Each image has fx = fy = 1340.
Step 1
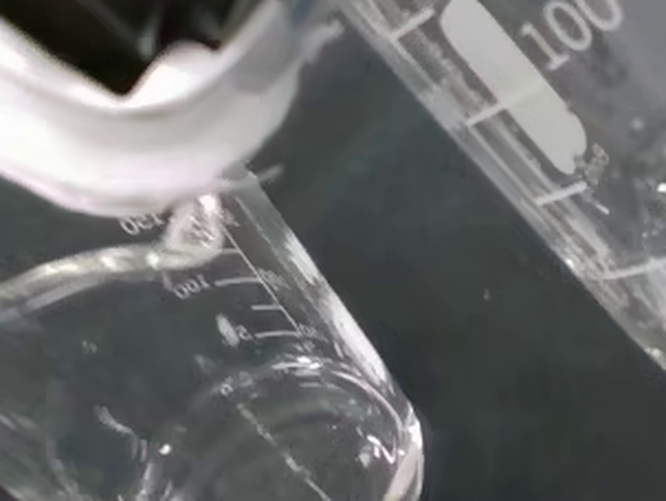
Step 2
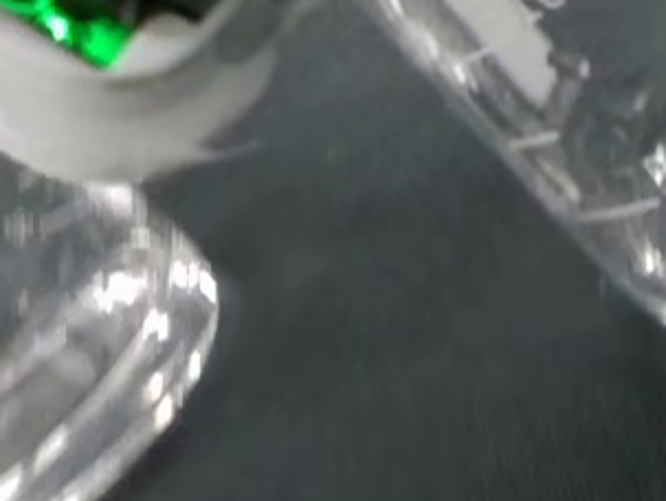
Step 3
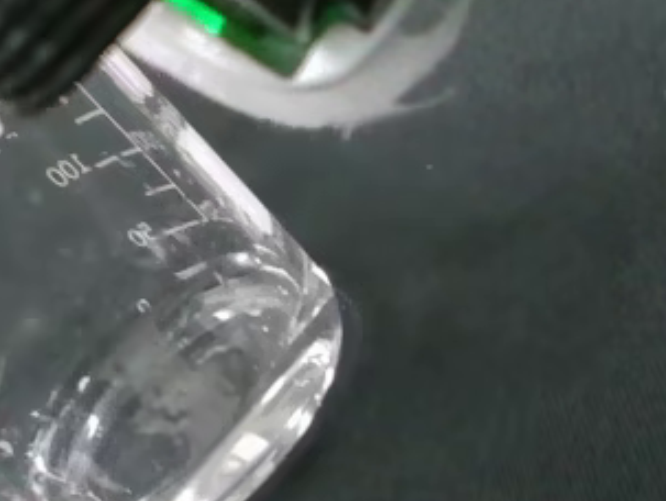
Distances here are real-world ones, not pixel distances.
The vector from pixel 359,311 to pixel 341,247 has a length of 2.3cm.
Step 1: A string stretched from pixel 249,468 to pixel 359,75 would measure 16.0cm.
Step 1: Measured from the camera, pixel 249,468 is 23.5cm away.
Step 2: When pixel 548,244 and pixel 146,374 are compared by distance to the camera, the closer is pixel 548,244.
